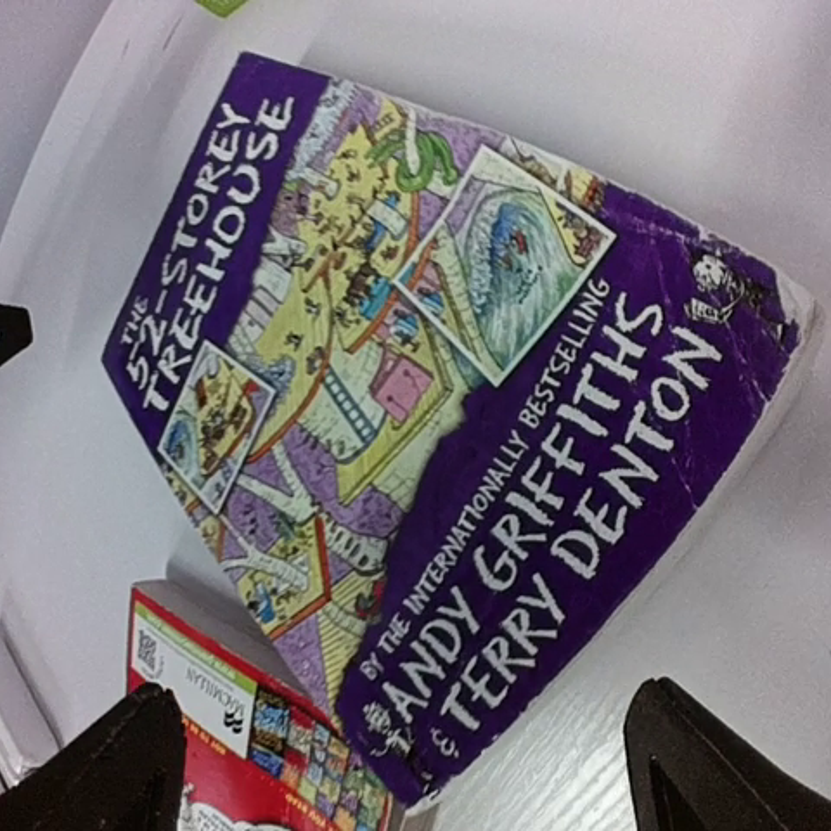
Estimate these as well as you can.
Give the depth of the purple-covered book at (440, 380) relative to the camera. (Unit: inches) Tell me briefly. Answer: It's about 4.9 inches away.
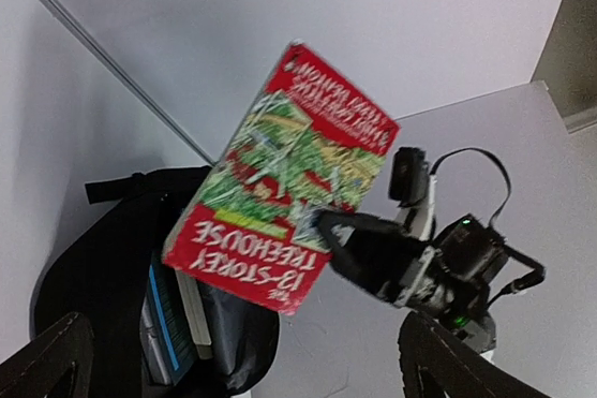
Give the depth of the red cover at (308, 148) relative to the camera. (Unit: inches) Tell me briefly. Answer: It's about 11.4 inches away.
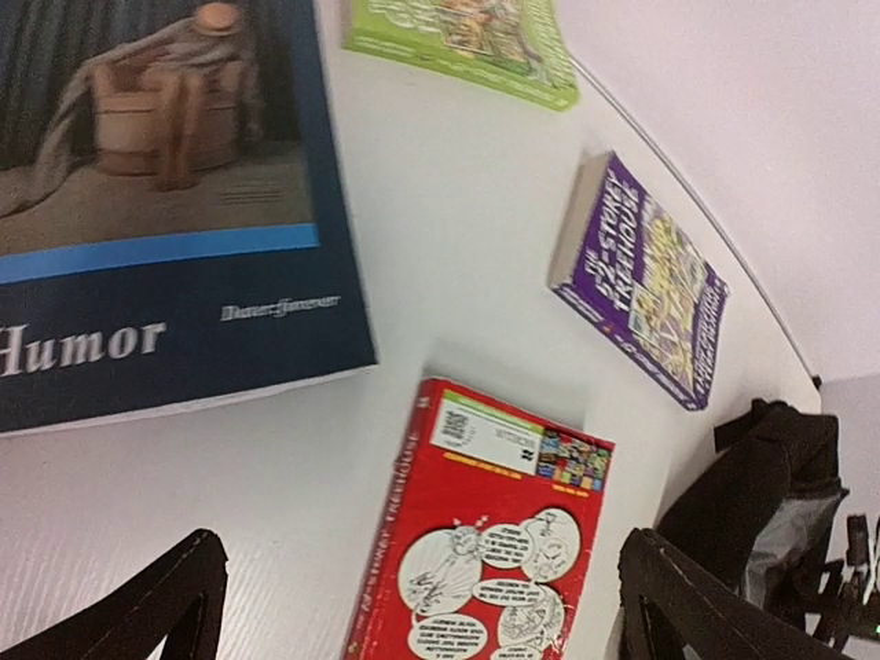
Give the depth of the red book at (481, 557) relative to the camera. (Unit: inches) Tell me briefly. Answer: It's about 8.7 inches away.
